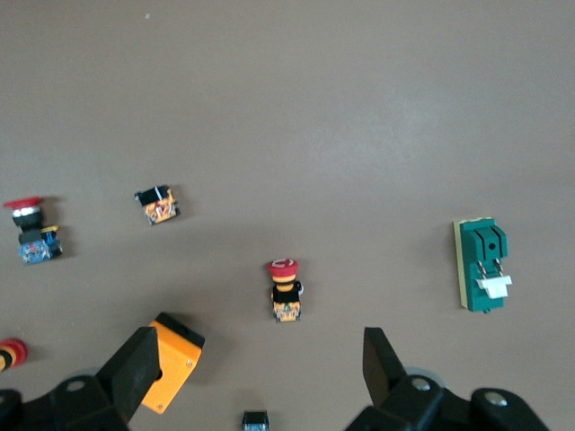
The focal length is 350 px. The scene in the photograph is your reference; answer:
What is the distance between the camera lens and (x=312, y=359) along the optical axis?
1.561ft

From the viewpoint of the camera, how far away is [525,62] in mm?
447

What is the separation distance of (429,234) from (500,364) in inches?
8.66

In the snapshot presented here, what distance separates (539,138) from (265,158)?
14.36 inches

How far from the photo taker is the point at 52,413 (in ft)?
0.313

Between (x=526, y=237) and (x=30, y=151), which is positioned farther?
(x=526, y=237)

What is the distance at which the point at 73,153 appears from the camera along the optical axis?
1.404 ft

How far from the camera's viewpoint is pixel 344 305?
1.541ft

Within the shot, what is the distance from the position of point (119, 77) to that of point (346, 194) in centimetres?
31.6

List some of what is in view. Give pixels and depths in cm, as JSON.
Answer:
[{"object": "orange cube", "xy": [174, 360], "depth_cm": 40.0}, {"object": "red-capped button", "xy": [284, 290], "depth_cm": 43.6}]

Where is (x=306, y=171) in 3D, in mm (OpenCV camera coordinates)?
(21, -62, 447)

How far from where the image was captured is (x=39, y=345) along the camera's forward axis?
0.453 m

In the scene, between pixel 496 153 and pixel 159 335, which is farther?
pixel 496 153

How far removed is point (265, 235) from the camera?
0.453 metres

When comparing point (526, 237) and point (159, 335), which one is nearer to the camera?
point (159, 335)

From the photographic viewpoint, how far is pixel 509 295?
0.482 meters

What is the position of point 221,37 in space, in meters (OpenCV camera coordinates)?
(-0.084, -0.222, 0.422)

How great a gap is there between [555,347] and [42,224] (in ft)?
2.343
